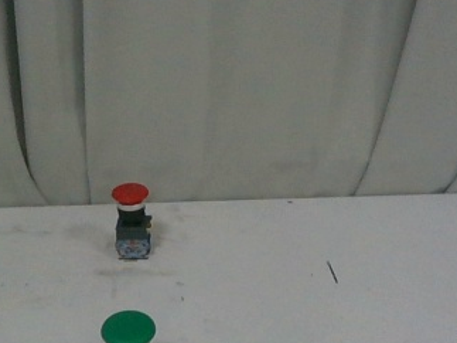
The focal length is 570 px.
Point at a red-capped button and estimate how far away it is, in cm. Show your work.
Pixel: (128, 193)
Edges: (112, 194), (147, 194)
Span in pixels = 147 - 112 = 35 px
Real span ~ 3.6 cm
Distance = focal length * real span / span in pixels = 570 * 3.6 / 35 = 58.6 cm
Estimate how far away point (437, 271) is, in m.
0.57
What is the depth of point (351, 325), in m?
0.51
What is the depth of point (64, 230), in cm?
66.3
